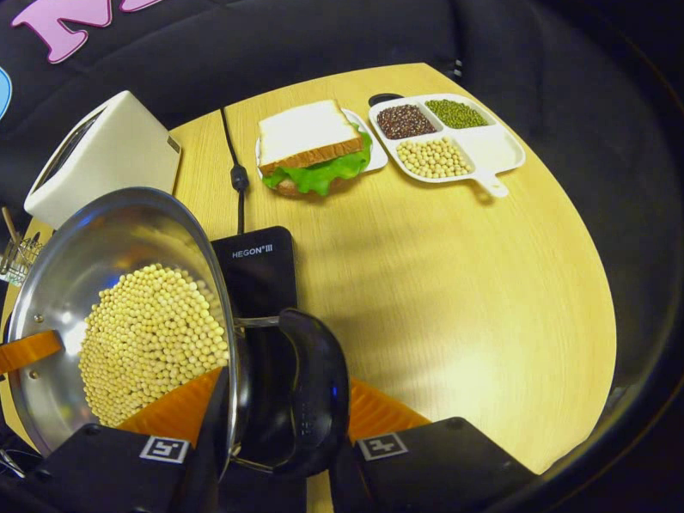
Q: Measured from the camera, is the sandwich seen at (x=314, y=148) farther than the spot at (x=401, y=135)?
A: No.
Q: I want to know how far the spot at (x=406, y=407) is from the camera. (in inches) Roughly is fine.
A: 4 in.
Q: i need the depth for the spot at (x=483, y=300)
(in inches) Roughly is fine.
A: 8 in.
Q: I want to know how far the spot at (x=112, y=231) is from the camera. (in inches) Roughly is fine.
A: 6 in.
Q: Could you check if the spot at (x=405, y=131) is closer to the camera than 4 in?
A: No.
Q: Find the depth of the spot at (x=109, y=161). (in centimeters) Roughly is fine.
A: 19 cm.
